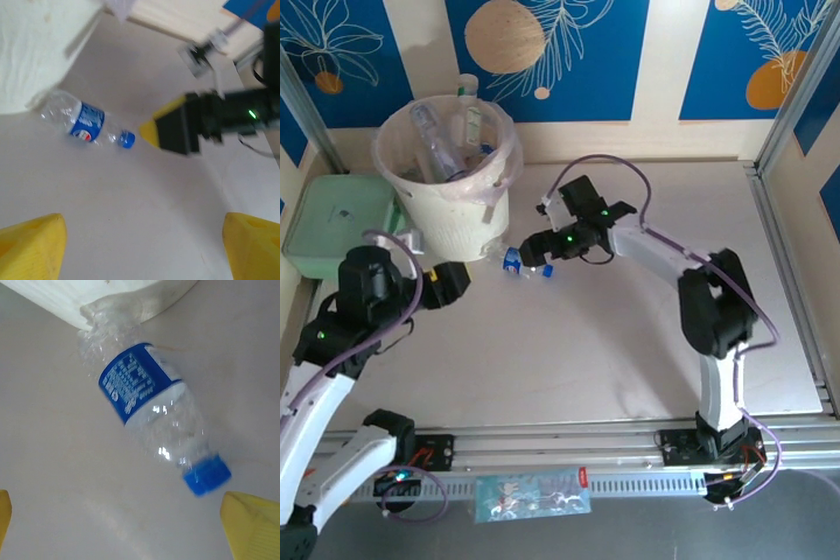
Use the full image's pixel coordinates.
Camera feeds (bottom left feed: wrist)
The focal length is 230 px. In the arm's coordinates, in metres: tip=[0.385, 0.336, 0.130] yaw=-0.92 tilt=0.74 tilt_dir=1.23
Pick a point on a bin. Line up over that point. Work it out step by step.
Bin: at (119, 301)
Going straight down, the gripper lands at: (175, 475)
Gap right in the picture ~ -0.031 m
Gap up in the picture ~ 0.143 m
Picture right, in the arm's axes = (cos(yaw), sin(yaw)) = (cos(-0.92), sin(-0.92)) = (0.606, -0.796)
Picture up, in the arm's axes = (-sin(yaw), cos(yaw)) = (0.796, 0.606)
Move = gap right * picture right + gap up * picture up = -0.031 * (0.606, -0.796) + 0.143 * (0.796, 0.606) = (0.095, 0.111) m
Goal = tip + move = (0.385, 0.336) + (0.095, 0.111) = (0.480, 0.447) m
Distance to move = sqrt(0.095**2 + 0.111**2) = 0.146 m
Lined up before moving (within 0.02 m)? 0.146 >= 0.02, so no
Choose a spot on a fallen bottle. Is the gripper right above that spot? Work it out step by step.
Fallen bottle: at (151, 404)
Going straight down, the gripper lands at: (175, 475)
Gap right in the picture ~ -0.003 m
Gap up in the picture ~ 0.052 m
Picture right, in the arm's axes = (cos(yaw), sin(yaw)) = (cos(-0.92), sin(-0.92)) = (0.606, -0.796)
Picture up, in the arm's axes = (-sin(yaw), cos(yaw)) = (0.796, 0.606)
Move = gap right * picture right + gap up * picture up = -0.003 * (0.606, -0.796) + 0.052 * (0.796, 0.606) = (0.040, 0.034) m
Goal = tip + move = (0.385, 0.336) + (0.040, 0.034) = (0.425, 0.370) m
Distance to move = sqrt(0.040**2 + 0.034**2) = 0.052 m
Lined up (within 0.02 m)? 0.052 >= 0.02, so no
